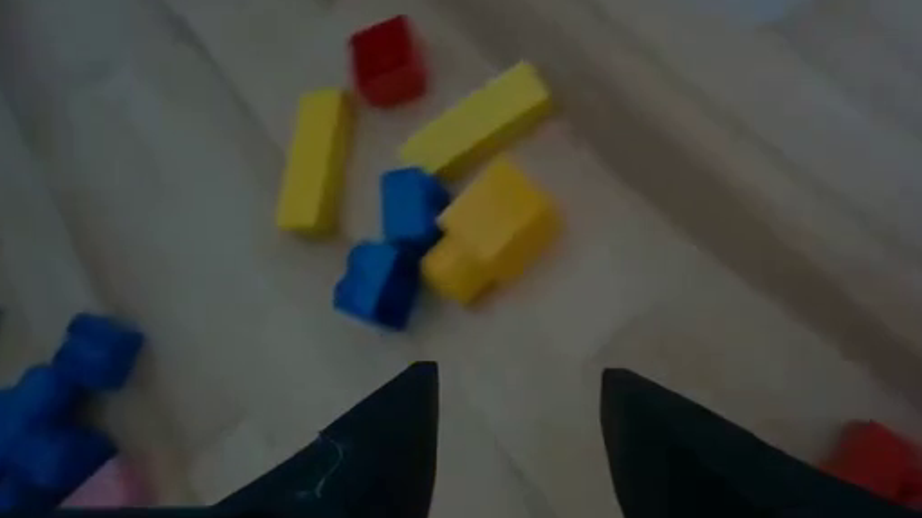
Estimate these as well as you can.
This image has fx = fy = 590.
The axial distance from the jaws to the yellow block at pixel (311,181) is 19.0 cm.
For the TCP to aim directly at the yellow block at pixel (311,181), the required in-plane correction is 8.9 cm left and 0.2 cm up.
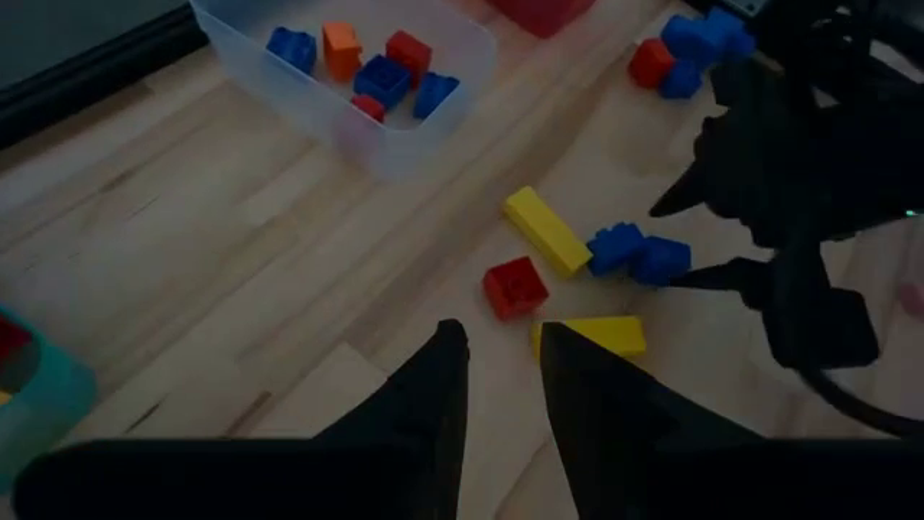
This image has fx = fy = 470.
The axial distance from the jaws to the blue block at pixel (383,77) is 29.5 cm.
For the TCP to aim directly at the teal bin at pixel (52,402), the required in-plane correction is 20.8 cm left and 8.2 cm down.
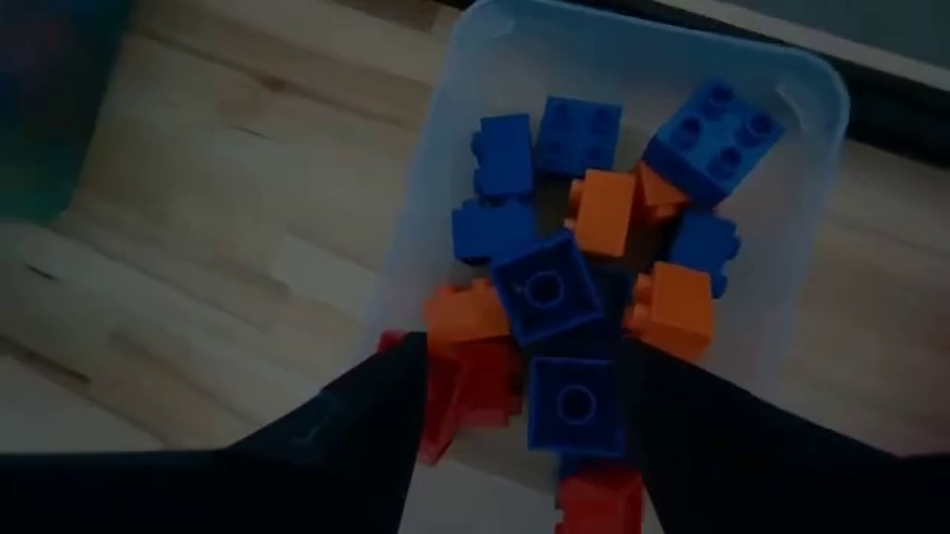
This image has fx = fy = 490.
The axial distance from the jaws to the blue block at pixel (707,147) is 7.0 cm.
For the TCP to aim directly at the blue block at pixel (707,147), the required in-plane correction is 6.5 cm right and 3.8 cm up.
